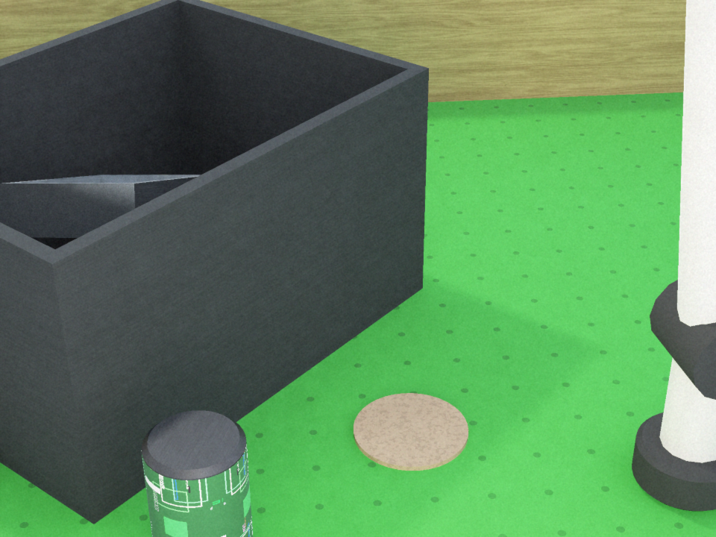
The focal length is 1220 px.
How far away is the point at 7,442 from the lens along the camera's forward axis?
0.914 m

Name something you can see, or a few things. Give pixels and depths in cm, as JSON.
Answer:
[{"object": "coaster", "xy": [410, 432], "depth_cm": 96.0}]

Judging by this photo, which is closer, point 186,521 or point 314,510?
point 186,521

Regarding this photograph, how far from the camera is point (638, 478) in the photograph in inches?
35.67

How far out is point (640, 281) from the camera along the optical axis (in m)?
1.153

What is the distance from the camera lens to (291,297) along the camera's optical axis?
0.981 m

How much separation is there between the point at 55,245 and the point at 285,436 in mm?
335

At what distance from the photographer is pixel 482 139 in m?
1.412

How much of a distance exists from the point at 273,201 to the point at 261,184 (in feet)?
0.075

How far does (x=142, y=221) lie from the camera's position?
815 millimetres

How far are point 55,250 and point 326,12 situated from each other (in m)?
0.730

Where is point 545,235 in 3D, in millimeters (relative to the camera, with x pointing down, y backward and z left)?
(-33, -1227, -188)

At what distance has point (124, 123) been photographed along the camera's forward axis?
1172 mm

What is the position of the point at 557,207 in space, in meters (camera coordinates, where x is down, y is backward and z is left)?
(-0.063, -1.275, -0.208)

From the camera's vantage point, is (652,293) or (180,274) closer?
(180,274)

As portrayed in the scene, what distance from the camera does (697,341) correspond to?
0.818m

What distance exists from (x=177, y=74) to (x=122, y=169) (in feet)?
0.359

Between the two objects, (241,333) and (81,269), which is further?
(241,333)
